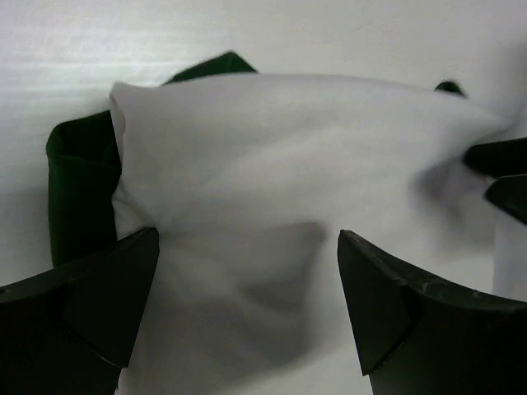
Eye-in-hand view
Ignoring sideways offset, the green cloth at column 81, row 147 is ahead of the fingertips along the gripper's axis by 14 mm.
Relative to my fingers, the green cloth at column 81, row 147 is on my left.
